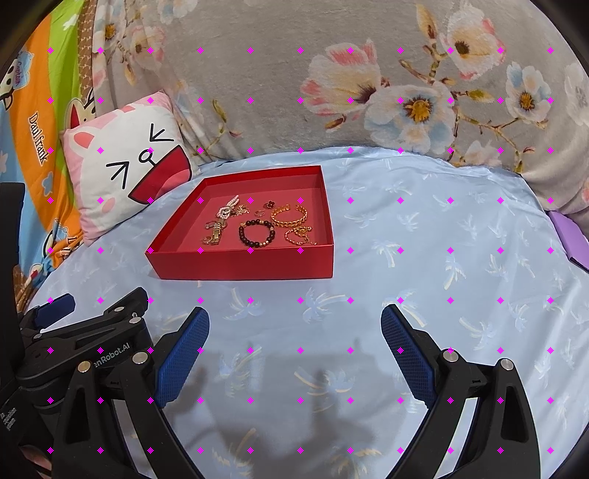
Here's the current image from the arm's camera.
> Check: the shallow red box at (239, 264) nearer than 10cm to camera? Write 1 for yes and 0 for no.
0
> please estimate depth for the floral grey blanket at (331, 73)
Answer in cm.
37.4cm
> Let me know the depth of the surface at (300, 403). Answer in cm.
15.8cm
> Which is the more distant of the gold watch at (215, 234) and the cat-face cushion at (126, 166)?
The cat-face cushion
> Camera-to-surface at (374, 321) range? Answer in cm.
21.4cm
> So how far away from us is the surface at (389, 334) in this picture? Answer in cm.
10.2cm
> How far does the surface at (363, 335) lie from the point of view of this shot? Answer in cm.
20.3cm
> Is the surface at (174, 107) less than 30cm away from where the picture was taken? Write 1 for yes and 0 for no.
0
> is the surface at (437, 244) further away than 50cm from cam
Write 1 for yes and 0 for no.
0
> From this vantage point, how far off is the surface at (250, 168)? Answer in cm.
52.9cm
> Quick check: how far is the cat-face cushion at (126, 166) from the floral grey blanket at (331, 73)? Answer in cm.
50.6cm
